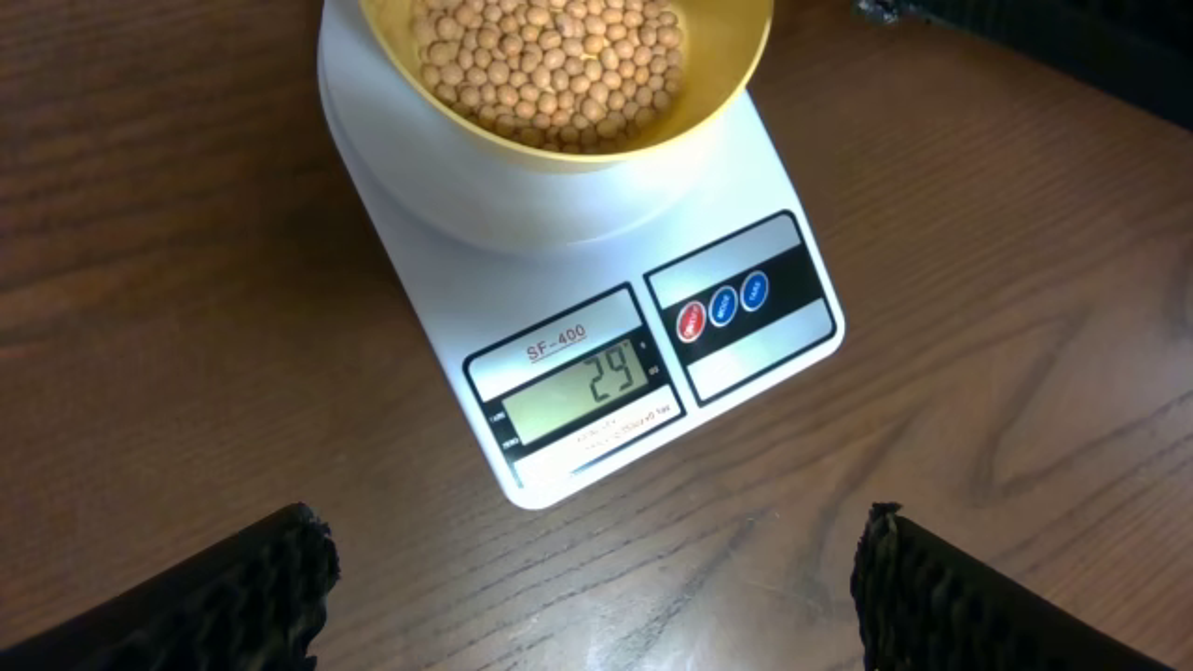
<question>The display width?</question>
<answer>1.8 cm</answer>
